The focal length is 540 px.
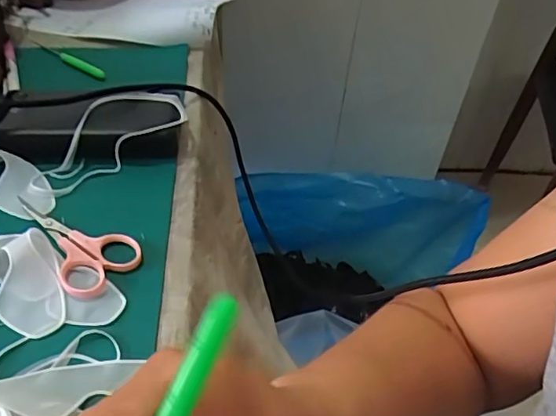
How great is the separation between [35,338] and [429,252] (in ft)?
3.231

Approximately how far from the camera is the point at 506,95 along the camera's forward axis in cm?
154.3

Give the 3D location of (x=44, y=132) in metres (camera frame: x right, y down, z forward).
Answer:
(-0.190, -0.061, 0.432)

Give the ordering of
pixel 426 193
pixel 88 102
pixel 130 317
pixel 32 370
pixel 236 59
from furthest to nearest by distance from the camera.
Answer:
1. pixel 426 193
2. pixel 236 59
3. pixel 88 102
4. pixel 130 317
5. pixel 32 370

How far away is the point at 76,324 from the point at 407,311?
0.216m

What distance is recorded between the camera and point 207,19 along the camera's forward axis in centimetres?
57.6

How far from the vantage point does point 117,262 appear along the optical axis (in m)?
0.369

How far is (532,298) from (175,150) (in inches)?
11.39

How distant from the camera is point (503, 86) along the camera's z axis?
150.1 centimetres

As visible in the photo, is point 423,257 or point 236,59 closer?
point 236,59

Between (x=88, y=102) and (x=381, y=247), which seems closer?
(x=88, y=102)

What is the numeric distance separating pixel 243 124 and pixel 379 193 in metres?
0.307

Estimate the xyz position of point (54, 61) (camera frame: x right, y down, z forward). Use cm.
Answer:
(-23.4, -15.3, 56.1)

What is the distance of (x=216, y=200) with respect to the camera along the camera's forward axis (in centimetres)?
51.1

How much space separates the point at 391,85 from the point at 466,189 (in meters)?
0.282

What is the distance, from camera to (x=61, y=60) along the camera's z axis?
0.561 meters

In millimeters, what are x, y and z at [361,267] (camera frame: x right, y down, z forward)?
(196, 143, 1280)

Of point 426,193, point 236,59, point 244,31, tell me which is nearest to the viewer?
point 244,31

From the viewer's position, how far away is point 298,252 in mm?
1292

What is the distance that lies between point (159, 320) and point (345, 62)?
33.35 inches

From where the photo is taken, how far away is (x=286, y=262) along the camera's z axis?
4.092 feet

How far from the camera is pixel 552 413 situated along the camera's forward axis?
0.783ft

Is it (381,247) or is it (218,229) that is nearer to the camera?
(218,229)
